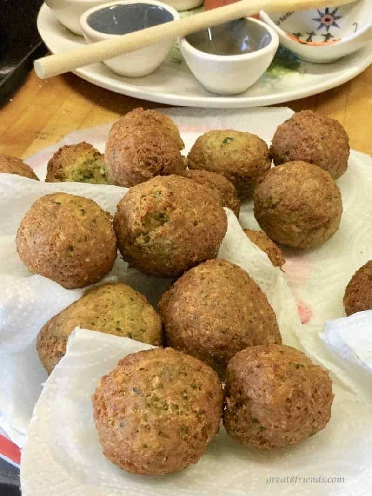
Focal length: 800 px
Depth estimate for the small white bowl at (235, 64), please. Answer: approx. 46.4 cm
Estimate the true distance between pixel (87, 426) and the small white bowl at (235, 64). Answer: approx. 25.1 cm
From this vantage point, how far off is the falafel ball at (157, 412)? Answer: approx. 27.1 cm
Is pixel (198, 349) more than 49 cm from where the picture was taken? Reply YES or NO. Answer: NO
